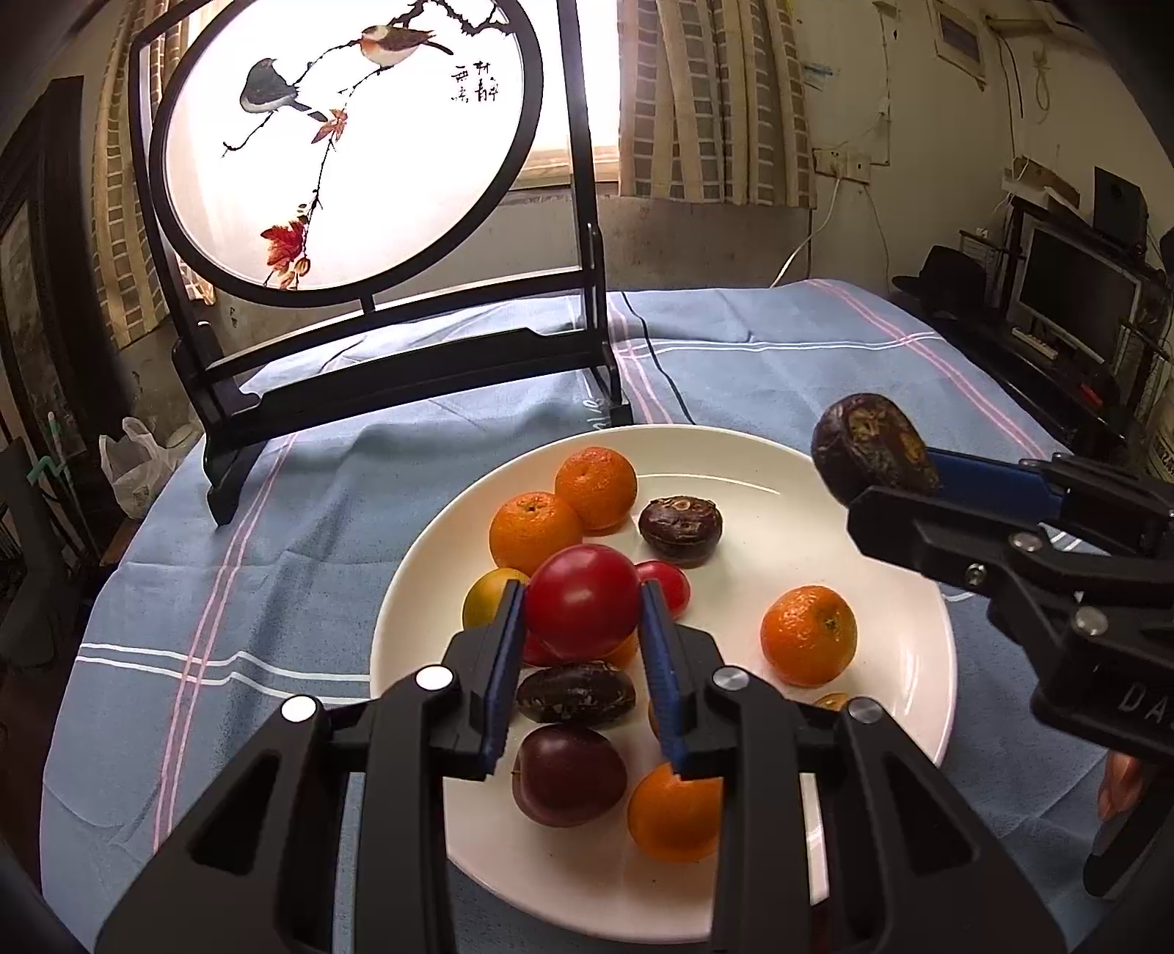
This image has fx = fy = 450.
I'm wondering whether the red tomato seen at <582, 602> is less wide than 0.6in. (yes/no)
No.
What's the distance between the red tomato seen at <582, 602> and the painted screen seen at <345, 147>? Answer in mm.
321mm.
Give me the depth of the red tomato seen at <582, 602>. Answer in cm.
10.4cm.
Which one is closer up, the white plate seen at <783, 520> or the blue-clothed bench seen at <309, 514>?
The white plate.
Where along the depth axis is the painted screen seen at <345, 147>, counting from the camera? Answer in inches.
8.4in.
